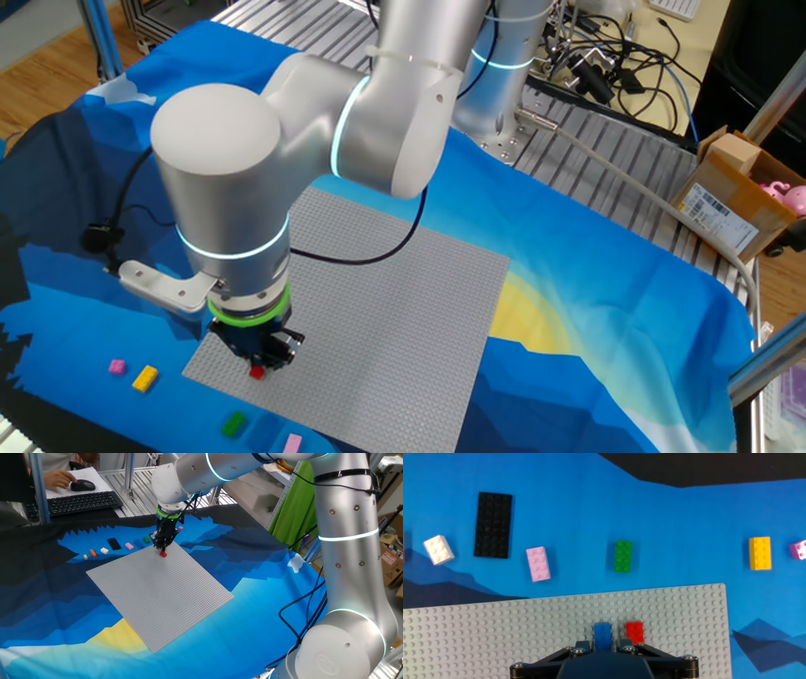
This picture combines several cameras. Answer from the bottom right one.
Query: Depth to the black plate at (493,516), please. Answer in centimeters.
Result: About 27.9 centimeters
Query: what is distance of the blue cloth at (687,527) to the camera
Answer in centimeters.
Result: About 28.7 centimeters
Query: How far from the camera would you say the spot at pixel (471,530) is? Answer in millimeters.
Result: About 281 millimeters
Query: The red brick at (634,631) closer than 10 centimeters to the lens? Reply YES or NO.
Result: NO
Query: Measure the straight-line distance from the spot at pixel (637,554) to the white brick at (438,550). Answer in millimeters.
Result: About 191 millimeters
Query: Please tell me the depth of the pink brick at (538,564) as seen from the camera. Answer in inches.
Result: About 10.8 inches
